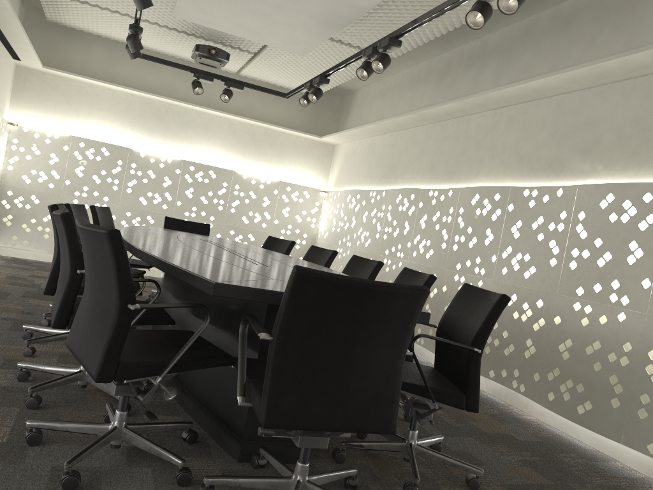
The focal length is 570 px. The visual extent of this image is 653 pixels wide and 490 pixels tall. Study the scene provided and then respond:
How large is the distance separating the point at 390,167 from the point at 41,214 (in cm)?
375

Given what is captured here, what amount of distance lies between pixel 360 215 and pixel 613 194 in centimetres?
325

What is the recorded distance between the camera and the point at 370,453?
2.32 metres

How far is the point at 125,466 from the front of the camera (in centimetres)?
182

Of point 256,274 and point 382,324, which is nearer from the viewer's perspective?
point 382,324

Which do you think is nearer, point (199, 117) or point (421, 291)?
point (421, 291)

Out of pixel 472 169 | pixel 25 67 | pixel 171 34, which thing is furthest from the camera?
pixel 25 67

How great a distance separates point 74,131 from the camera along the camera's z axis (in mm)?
6230

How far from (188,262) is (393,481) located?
1.11m

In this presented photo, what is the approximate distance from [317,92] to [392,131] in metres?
1.51

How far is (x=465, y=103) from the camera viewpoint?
14.0 feet

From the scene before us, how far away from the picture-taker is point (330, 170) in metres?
7.34

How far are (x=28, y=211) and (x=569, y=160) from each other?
17.4ft

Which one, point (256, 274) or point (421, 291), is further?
point (256, 274)

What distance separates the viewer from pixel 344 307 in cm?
153

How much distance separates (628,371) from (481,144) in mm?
2123

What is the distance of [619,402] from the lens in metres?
2.90

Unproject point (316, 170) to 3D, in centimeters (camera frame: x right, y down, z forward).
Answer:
(-13, -96, 727)

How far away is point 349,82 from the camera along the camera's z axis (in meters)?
6.67

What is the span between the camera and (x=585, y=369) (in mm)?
3038

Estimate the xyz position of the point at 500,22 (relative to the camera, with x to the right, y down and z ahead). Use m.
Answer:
(1.31, -1.68, 4.26)

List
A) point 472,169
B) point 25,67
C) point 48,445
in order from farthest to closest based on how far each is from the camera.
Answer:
point 25,67 → point 472,169 → point 48,445

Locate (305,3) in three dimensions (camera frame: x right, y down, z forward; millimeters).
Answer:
(-121, -1405, 3291)
